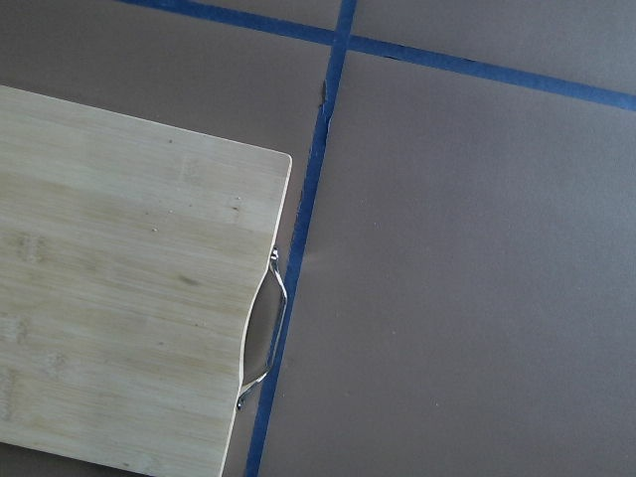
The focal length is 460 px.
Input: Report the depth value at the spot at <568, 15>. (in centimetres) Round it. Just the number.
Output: 32
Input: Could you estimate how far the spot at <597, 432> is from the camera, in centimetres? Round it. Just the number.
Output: 34
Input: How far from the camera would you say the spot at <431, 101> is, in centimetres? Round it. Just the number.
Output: 32
